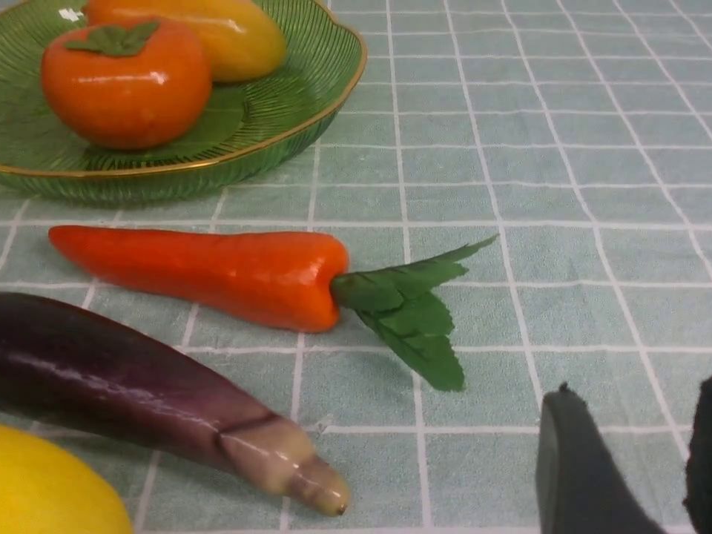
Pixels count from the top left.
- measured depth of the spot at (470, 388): 27 centimeters
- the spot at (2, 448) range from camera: 18 centimeters
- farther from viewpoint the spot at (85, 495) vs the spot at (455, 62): The spot at (455, 62)
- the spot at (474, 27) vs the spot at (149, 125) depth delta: 16 centimeters
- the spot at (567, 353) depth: 28 centimeters
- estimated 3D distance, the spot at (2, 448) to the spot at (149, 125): 22 centimeters
